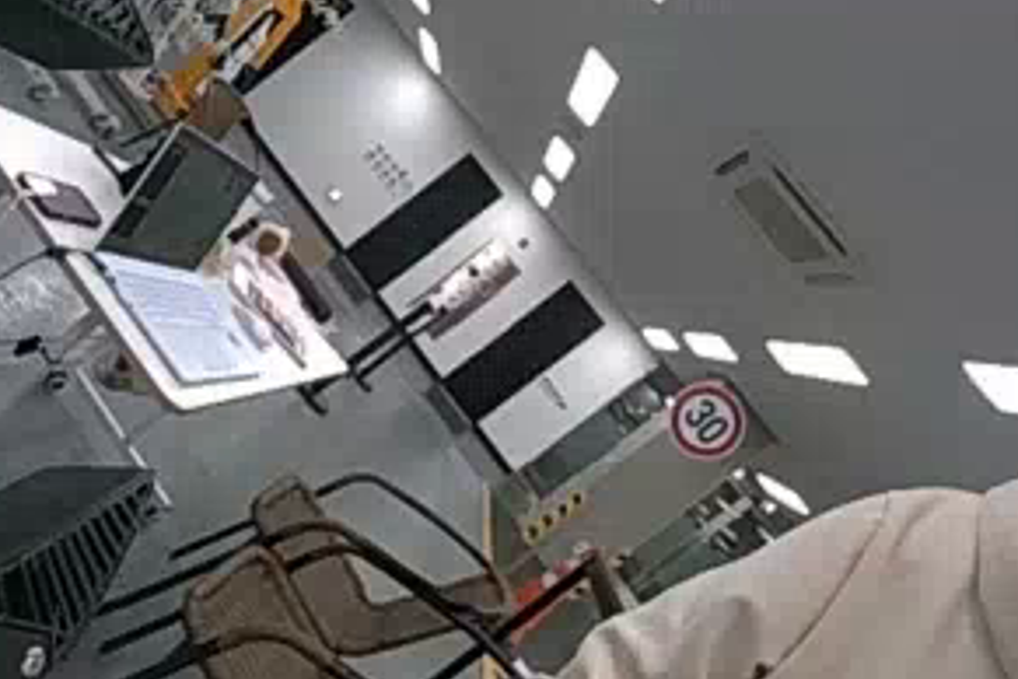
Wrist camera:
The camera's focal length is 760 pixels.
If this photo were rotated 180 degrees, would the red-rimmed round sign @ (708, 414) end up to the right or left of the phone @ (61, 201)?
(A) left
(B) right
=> (A) left
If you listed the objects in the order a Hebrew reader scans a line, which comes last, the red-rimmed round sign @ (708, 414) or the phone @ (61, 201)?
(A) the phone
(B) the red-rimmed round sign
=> (A) the phone
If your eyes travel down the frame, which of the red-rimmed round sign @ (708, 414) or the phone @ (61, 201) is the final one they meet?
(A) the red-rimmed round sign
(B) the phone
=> (A) the red-rimmed round sign
